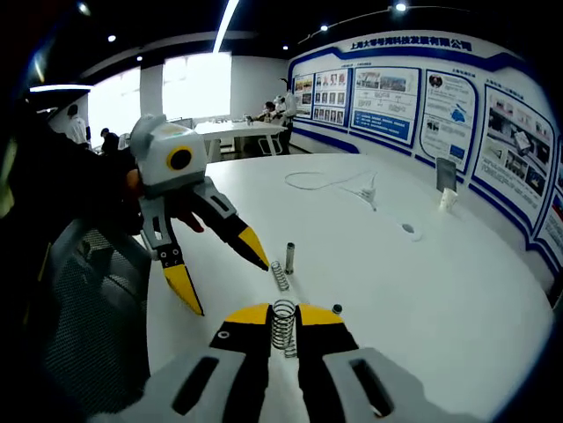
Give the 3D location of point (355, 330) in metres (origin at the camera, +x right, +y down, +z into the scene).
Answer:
(0.097, 0.156, 0.207)

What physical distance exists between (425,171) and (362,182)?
1734 mm

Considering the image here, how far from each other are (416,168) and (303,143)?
9.561 feet

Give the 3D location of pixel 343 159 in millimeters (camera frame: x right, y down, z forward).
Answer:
(319, -317, 945)

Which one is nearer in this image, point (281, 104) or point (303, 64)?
point (281, 104)

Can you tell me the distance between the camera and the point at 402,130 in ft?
5.92

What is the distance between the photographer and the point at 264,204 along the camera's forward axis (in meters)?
0.48

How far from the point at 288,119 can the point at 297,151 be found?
6.204 feet

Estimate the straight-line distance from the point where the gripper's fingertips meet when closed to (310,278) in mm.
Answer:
171

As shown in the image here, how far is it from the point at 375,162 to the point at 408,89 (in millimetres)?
1630

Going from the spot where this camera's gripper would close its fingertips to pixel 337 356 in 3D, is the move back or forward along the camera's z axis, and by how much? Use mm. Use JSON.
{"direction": "back", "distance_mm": 74}

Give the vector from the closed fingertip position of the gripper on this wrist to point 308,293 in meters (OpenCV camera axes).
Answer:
(0.031, 0.053, 0.138)

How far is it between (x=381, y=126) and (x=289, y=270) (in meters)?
2.60

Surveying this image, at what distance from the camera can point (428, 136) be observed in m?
1.48

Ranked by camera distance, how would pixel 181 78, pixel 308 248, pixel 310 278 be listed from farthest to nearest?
pixel 181 78
pixel 308 248
pixel 310 278

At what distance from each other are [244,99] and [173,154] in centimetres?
480.2

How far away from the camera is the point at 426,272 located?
0.29m

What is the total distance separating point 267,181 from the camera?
0.62m

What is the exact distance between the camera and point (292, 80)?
3.82 metres

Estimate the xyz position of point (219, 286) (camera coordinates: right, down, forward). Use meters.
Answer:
(-0.102, 0.108, 0.262)

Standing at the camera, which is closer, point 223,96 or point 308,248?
point 308,248

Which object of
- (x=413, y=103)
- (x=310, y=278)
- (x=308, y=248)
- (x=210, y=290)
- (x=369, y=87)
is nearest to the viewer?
(x=210, y=290)

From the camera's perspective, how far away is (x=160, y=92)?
285.7 centimetres

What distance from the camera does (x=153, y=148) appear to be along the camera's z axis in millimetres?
127

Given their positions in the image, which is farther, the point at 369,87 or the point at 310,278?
the point at 369,87

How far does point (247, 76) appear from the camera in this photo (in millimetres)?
3569

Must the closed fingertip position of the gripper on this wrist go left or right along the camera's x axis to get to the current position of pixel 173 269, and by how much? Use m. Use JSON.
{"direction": "left", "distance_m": 0.099}
